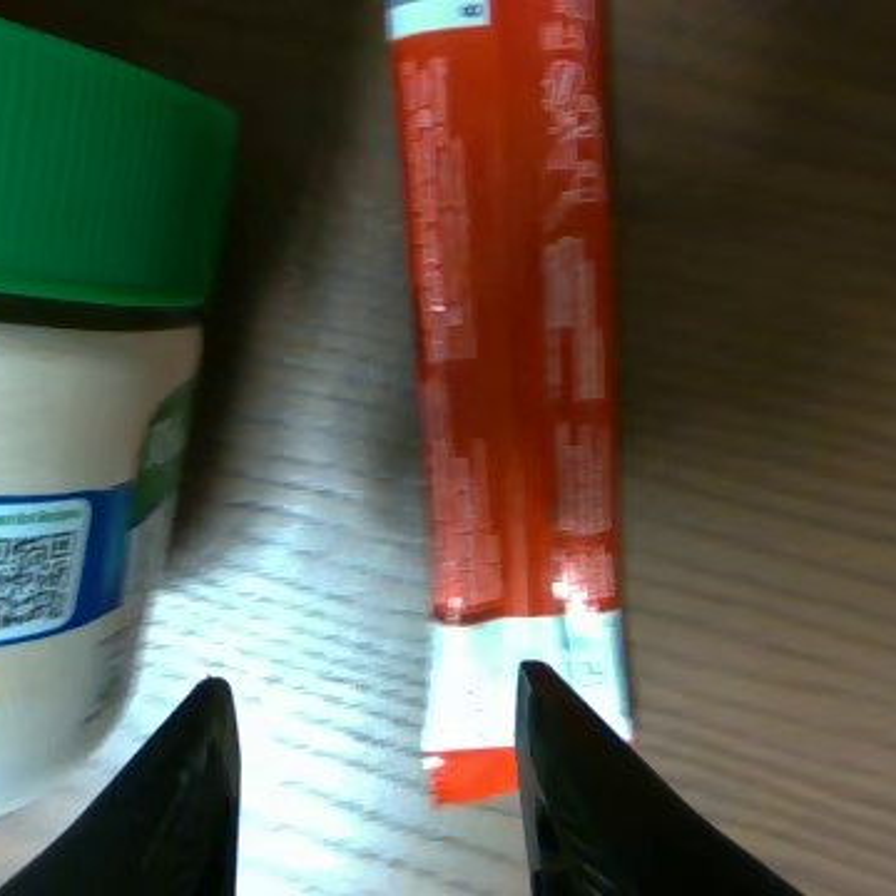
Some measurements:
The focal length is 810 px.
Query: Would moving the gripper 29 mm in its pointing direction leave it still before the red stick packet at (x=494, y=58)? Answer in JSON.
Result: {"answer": true}
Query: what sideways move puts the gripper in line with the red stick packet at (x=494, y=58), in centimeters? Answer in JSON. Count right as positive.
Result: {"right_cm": 1.9}
